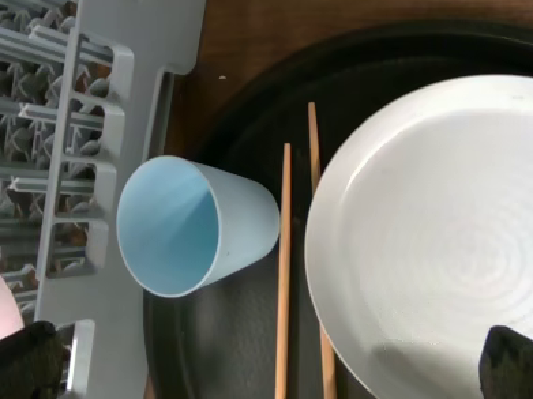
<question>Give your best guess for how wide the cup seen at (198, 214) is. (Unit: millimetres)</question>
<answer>91 millimetres</answer>
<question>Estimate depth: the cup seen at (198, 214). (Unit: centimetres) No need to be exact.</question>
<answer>29 centimetres</answer>
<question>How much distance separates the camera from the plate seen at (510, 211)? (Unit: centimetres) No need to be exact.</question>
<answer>23 centimetres</answer>
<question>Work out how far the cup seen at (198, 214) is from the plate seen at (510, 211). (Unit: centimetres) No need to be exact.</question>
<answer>18 centimetres</answer>
